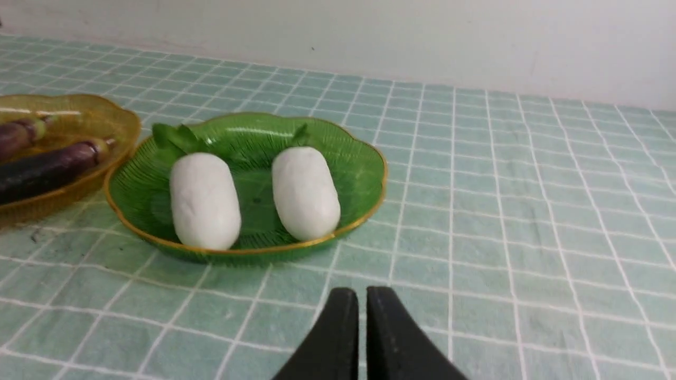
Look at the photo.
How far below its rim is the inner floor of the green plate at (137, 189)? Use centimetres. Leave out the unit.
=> 3.9
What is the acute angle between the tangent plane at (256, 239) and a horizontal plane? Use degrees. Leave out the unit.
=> 14
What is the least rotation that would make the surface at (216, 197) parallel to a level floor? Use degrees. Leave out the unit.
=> 31
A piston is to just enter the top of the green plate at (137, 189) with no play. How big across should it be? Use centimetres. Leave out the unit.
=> 23.0
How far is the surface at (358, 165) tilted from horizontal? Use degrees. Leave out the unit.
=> 54
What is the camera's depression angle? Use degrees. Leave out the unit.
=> 33
